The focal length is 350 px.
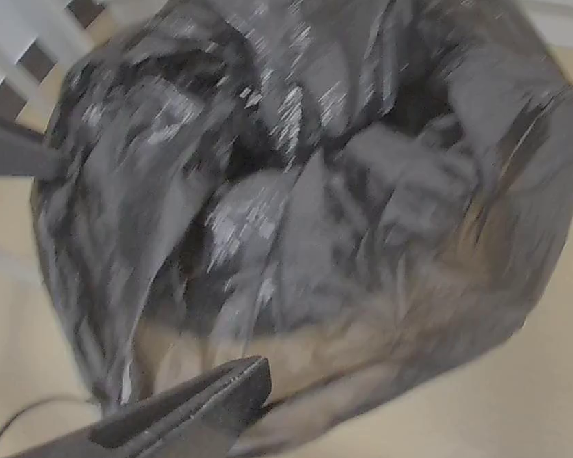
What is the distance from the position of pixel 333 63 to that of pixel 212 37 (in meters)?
0.075

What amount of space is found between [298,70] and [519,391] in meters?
0.316

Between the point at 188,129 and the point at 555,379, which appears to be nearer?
the point at 188,129

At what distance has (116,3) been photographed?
77.4 cm

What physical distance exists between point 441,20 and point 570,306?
0.967 feet

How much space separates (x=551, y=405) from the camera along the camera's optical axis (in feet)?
0.792

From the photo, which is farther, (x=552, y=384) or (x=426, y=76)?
(x=552, y=384)

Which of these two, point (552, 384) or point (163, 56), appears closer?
point (163, 56)

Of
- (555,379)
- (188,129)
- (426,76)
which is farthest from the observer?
(555,379)

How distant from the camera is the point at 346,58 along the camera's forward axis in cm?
15.8

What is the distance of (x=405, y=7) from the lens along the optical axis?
0.462ft

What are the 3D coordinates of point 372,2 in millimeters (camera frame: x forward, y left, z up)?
(149, -35, 110)

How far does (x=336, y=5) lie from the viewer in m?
0.161

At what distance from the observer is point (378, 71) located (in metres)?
0.152

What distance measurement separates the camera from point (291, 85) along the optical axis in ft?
0.567

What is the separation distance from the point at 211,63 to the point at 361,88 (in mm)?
86

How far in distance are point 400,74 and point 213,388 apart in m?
0.143

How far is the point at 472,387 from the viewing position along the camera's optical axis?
0.281m

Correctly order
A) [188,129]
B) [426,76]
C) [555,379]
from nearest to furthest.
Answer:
[426,76] < [188,129] < [555,379]

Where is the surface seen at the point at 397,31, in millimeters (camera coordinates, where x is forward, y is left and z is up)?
(144, -46, 92)

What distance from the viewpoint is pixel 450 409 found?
28.2 cm

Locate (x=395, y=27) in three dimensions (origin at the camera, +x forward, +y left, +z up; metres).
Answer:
(0.145, -0.045, 0.094)

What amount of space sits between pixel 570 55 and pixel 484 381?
1.481 ft
